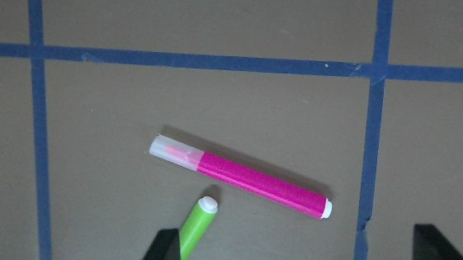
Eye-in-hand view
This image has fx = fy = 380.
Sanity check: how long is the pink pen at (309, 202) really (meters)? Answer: around 0.129 meters
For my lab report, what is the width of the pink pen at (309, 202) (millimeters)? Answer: Around 14 millimeters across.
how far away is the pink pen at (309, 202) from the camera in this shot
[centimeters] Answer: I'd estimate 25.7 centimeters.
